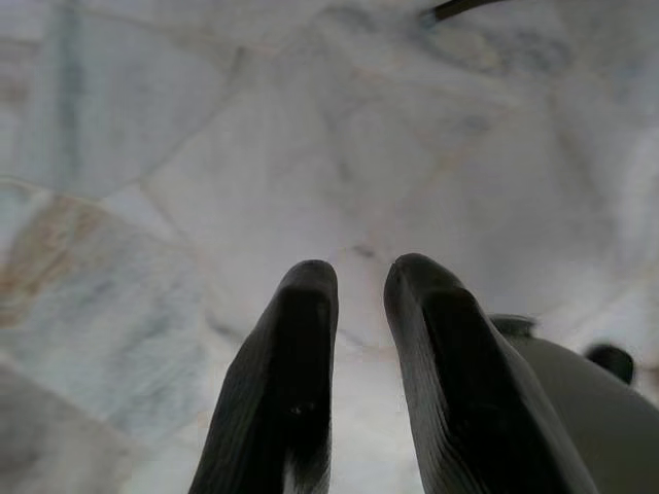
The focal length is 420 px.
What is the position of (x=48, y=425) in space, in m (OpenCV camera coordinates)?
(-0.515, 0.327, 0.762)

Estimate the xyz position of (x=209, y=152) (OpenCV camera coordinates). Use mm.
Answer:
(-201, -154, 692)

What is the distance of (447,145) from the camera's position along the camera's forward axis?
635mm

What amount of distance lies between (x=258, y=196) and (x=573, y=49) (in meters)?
0.531

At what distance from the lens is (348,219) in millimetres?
650

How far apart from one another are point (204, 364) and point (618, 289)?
0.642 meters

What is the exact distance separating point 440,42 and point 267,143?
1.014ft

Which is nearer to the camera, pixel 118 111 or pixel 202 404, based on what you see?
pixel 202 404

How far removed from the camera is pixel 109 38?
0.838m

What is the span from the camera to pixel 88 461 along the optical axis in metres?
0.741

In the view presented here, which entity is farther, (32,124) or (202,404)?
(32,124)

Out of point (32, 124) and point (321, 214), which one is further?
point (32, 124)

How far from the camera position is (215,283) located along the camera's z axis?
26.44 inches

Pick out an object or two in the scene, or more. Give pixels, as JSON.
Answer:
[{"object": "floor", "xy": [155, 155]}]

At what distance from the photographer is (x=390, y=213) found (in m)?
0.643

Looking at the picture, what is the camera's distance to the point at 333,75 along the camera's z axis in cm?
65.4

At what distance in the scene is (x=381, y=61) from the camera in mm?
647

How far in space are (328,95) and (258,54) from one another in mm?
145
